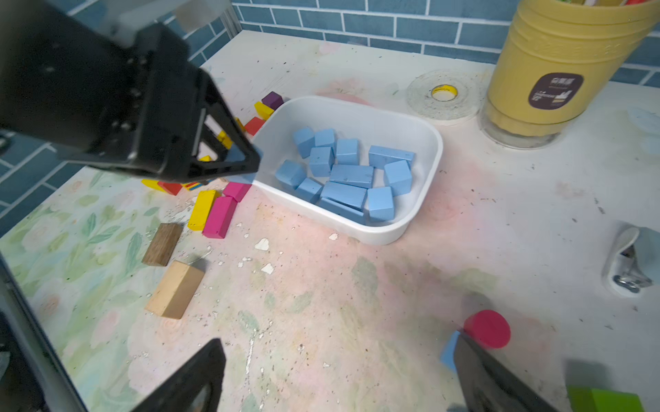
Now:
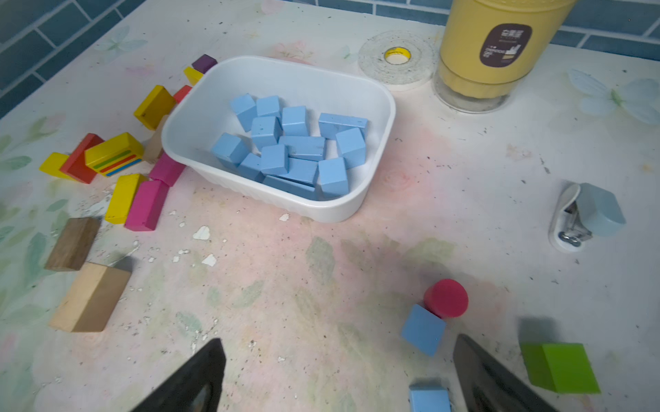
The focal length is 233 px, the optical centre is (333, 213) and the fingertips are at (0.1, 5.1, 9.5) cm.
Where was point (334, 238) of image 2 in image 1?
[378, 259]
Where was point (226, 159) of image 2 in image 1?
[286, 182]
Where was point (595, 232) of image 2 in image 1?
[654, 280]
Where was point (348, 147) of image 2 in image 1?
[395, 178]
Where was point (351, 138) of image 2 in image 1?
[399, 170]
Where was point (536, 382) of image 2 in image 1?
out of view
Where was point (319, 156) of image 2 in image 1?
[368, 183]
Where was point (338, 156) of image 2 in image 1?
[385, 185]
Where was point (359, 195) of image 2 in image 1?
[405, 223]
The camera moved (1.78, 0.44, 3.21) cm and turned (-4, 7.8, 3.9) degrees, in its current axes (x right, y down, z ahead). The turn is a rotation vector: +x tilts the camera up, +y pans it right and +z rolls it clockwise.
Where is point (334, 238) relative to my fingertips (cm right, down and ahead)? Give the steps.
In image 1: (378, 259)
Lens distortion: small
Corrected for the turn = (378, 259) rotated by (4, -7.8, -3.9) degrees = (348, 240)
Parallax in x = 348 - 334 = 14 px
Pixels from centre = 348 - 333 = 15 px
Depth = (focal length * move right - pixels from centre * move ahead) / parallax = (233 * 1.78 - 15 * 3.21) / 14 = (414.74 - 48.15) / 14 = 366.59 / 14 = 26.2 cm
Right of the camera ~ 0.2 cm
Down from the camera ~ 2.6 cm
Offset = (right, down, depth) - fingertips = (0.2, 2.6, 26.2) - (0.1, 5.1, 9.5) = (0.1, -2.5, 16.7) cm
Between the fingers? no
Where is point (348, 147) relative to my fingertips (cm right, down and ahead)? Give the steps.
In image 1: (395, 178)
Lens distortion: small
Corrected for the turn = (395, 178) rotated by (4, -7.8, -3.9) degrees = (360, 159)
Parallax in x = 360 - 348 = 12 px
Pixels from centre = 360 - 333 = 27 px
Depth = (focal length * move right - pixels from centre * move ahead) / parallax = (233 * 1.78 - 27 * 3.21) / 12 = (414.74 - 86.67) / 12 = 328.07 / 12 = 27.3 cm
Right of the camera ~ 1.7 cm
Down from the camera ~ -7.2 cm
Offset = (right, down, depth) - fingertips = (1.7, -7.2, 27.3) - (0.1, 5.1, 9.5) = (1.6, -12.3, 17.8) cm
Between the fingers? no
